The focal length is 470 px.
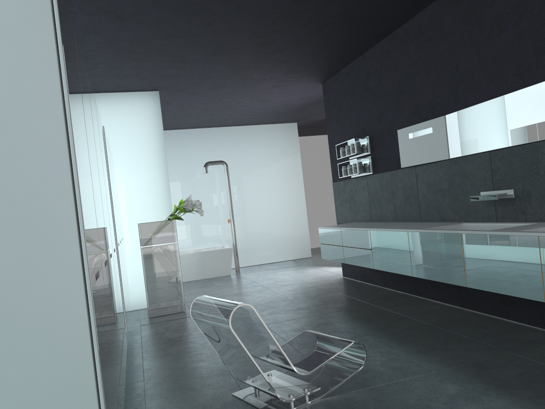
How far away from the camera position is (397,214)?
7066 mm

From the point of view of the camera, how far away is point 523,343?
4.40m

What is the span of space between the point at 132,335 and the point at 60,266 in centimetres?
484

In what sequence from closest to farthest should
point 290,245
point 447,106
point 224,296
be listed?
point 447,106 < point 224,296 < point 290,245

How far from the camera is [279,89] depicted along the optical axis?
925cm

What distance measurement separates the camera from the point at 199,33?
5.94 metres

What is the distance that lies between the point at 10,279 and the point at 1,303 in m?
0.10

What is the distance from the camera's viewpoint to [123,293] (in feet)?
16.9

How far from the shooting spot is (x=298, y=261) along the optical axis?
41.4 feet

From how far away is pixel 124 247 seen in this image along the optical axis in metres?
8.12

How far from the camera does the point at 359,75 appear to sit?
7739 mm

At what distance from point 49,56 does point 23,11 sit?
0.63ft

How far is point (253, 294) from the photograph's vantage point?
27.8ft

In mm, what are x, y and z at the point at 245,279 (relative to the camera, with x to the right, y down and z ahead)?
(-588, 1423, 10324)

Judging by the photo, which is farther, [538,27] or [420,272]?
[420,272]

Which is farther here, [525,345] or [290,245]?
[290,245]

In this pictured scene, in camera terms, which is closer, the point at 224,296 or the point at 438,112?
the point at 438,112

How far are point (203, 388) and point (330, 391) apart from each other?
1.16 meters

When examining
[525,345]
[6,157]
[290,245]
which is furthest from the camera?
[290,245]

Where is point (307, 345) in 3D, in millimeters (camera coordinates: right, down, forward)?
(306, 1129, 4082)

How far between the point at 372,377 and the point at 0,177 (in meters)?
3.25

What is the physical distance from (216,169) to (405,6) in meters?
7.48

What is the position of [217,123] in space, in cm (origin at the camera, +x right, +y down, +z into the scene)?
(-139, -233, 1201)
